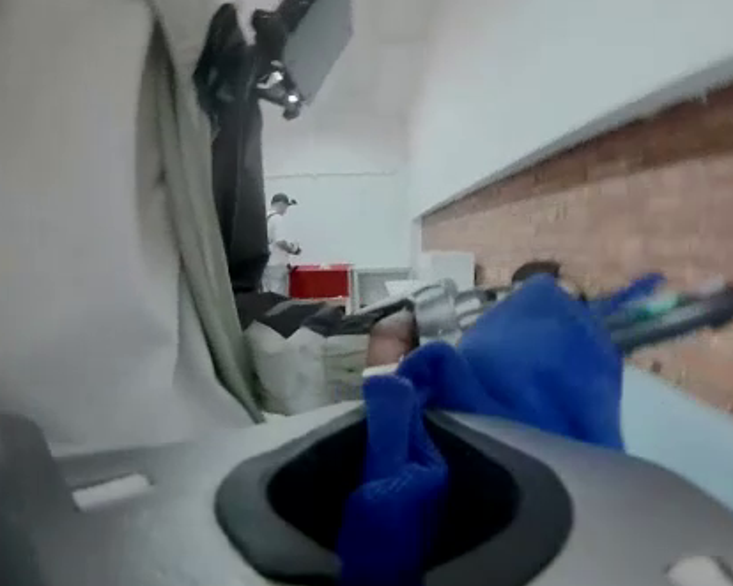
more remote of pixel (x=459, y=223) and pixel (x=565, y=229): Pixel (x=459, y=223)
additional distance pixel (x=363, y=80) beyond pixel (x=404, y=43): 0.8 m
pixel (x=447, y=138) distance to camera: 1.8 m
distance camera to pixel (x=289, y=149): 3.8 m
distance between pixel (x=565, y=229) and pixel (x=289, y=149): 4.0 m
